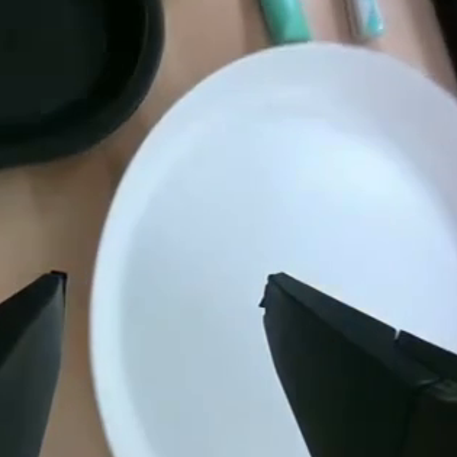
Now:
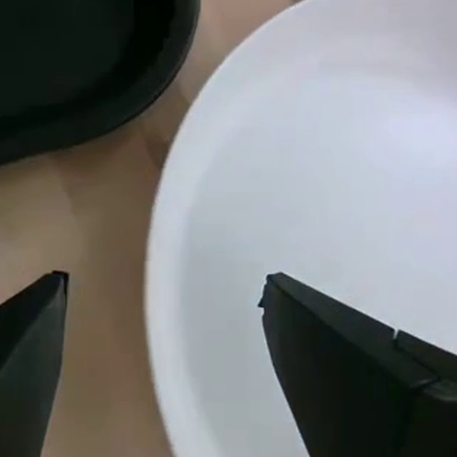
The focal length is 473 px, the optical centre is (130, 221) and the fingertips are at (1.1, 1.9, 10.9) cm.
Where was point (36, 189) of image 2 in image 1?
[9, 194]
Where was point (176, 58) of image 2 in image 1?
[139, 92]
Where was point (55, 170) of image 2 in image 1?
[26, 180]
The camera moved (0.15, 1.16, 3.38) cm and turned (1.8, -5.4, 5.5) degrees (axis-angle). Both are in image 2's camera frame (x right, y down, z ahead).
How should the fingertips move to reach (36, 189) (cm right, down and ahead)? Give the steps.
Same point in image 1: (9, 194)
Lens distortion: small
Corrected for the turn = (9, 194) rotated by (-1.8, 5.4, -5.5) degrees = (54, 219)
Shift in y = 219 - 189 = 30 px
Pixels from centre = 219 - 221 = -2 px
Depth = (focal length · move down - pixels from centre · move ahead) / shift = (473 · 1.16 - (-2) · 3.38) / 30 = (548.68 - (-6.76)) / 30 = 555.44 / 30 = 18.5 cm
Right of the camera = (x - centre x) · depth / focal length = (36 - 130) · 18.5 / 473 = -3.7 cm
Down from the camera = (y - centre y) · depth / focal length = (189 - 221) · 18.5 / 473 = -1.3 cm
Offset = (right, down, depth) - fingertips = (-3.7, -1.3, 18.5) - (1.1, 1.9, 10.9) = (-4.8, -3.2, 7.6) cm
Would the fingertips close on that exact spot? no
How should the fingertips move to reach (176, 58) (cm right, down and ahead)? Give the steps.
Same point in image 1: (139, 92)
Lens distortion: small
Corrected for the turn = (139, 92) rotated by (-1.8, 5.4, -5.5) degrees = (172, 105)
Shift in y = 105 - 58 = 47 px
Pixels from centre = 105 - 221 = -116 px
Depth = (focal length · move down - pixels from centre · move ahead) / shift = (473 · 1.16 - (-116) · 3.38) / 47 = (548.68 - (-392.08)) / 47 = 940.76 / 47 = 20.0 cm
Right of the camera = (x - centre x) · depth / focal length = (176 - 130) · 20.0 / 473 = 1.9 cm
Down from the camera = (y - centre y) · depth / focal length = (58 - 221) · 20.0 / 473 = -6.9 cm
Offset = (right, down, depth) - fingertips = (1.9, -6.9, 20.0) - (1.1, 1.9, 10.9) = (0.8, -8.8, 9.1) cm
Would the fingertips close on that exact spot? no
